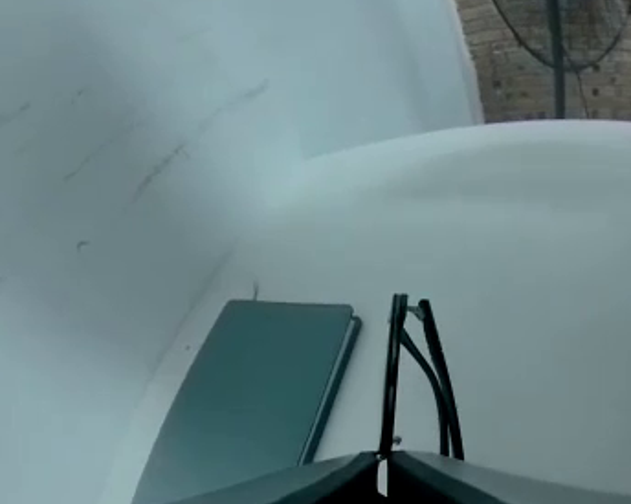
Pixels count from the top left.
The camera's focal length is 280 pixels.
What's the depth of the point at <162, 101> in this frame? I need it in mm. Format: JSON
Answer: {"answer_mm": 327}
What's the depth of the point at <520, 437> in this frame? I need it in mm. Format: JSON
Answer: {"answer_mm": 89}
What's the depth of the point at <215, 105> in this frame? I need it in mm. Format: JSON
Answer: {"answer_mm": 386}
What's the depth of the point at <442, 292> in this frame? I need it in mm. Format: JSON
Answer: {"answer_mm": 173}
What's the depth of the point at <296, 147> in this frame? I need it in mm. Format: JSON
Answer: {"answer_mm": 508}
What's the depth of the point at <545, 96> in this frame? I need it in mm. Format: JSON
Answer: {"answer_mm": 1143}
